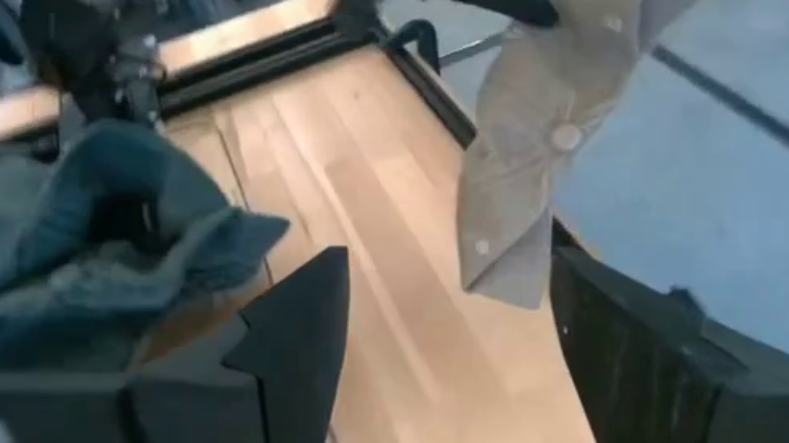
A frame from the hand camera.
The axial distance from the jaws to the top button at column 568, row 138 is 19.5 cm.
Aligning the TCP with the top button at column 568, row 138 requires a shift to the right.
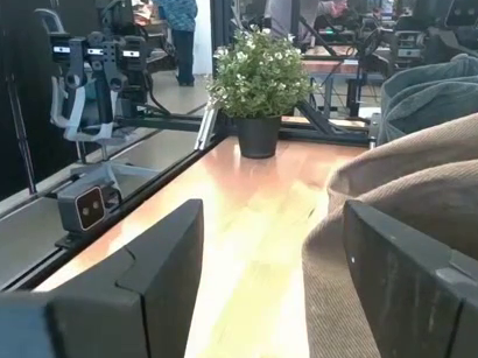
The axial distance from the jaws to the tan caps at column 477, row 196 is 1.3 cm.
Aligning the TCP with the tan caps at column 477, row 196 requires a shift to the right.
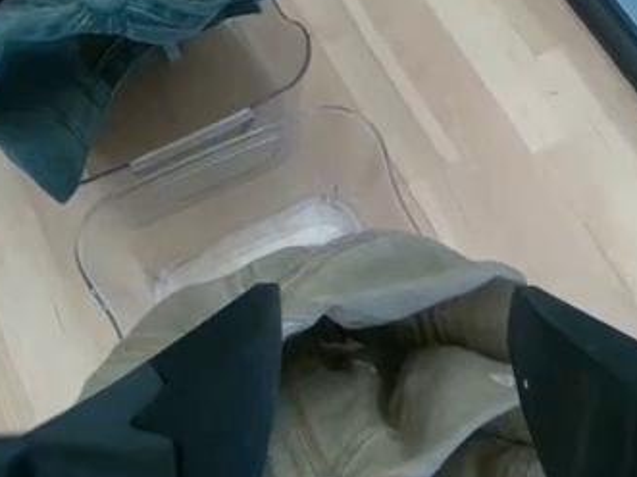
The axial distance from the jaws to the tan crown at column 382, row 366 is 10.2 cm.
